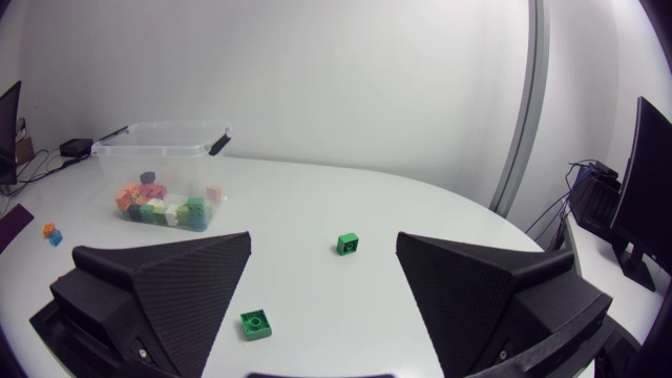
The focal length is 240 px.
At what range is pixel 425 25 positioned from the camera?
1.938ft

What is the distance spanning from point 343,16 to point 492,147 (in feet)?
2.308

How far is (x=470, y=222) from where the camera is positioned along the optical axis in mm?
532

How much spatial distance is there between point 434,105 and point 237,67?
0.643 metres

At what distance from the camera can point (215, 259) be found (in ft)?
0.257

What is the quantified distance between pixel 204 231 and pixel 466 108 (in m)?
0.843

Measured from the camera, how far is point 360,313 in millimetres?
294

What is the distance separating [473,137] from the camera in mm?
735

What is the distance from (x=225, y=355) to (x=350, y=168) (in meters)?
0.669

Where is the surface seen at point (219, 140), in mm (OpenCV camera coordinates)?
(-196, -68, 406)

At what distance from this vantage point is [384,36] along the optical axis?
0.617m

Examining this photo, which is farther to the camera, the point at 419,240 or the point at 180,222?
the point at 180,222

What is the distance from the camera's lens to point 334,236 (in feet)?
1.476

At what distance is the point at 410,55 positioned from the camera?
2.090ft

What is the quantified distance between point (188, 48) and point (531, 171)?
1427mm

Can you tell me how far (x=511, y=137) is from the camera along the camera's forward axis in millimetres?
722

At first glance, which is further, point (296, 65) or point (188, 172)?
point (296, 65)

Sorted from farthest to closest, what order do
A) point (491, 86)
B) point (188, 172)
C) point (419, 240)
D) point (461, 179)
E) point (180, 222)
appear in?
point (461, 179) > point (491, 86) > point (180, 222) > point (188, 172) > point (419, 240)

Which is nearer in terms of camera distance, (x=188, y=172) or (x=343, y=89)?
(x=188, y=172)

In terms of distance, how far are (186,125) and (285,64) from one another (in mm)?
353

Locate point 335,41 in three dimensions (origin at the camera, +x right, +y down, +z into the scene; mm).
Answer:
(26, -403, 630)

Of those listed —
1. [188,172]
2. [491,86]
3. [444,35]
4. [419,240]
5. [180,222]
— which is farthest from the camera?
[491,86]

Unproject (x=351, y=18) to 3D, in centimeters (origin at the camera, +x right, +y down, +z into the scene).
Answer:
(7.3, -47.2, 59.6)
